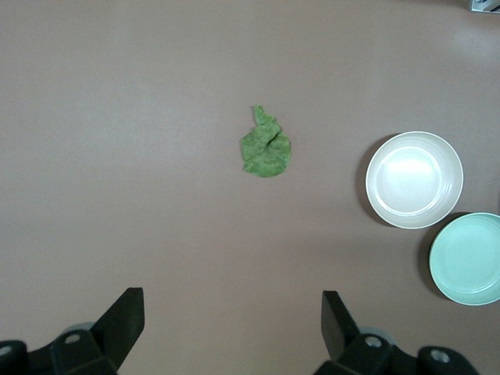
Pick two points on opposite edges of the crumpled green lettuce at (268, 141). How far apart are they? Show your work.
Physical size ≈ 11.5 cm
Opposite edges: (255, 175), (277, 122)
Size in the image = sqrt((277 - 255)^2 + (175 - 122)^2) = 57 px
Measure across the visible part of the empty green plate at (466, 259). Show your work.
Physical size ≈ 19.2 cm
Opposite edges: (464, 215), (464, 304)
Size in the image = 304 - 215 = 89 px
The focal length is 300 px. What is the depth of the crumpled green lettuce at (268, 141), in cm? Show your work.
Distance = focal length * physical size / size in the image = 300 * 11.5 / 57 = 60.5 cm
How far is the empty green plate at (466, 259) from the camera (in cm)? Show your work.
Distance = focal length * physical size / size in the image = 300 * 19.2 / 89 = 64.7 cm
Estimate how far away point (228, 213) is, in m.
0.64
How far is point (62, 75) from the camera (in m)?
0.61
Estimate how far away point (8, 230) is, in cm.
63.9
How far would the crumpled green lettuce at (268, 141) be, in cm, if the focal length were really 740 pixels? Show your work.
Distance = focal length * physical size / size in the image = 740 * 11.5 / 57 = 149.3 cm
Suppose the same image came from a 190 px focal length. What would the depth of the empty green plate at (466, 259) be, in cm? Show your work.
Distance = focal length * physical size / size in the image = 190 * 19.2 / 89 = 41.0 cm
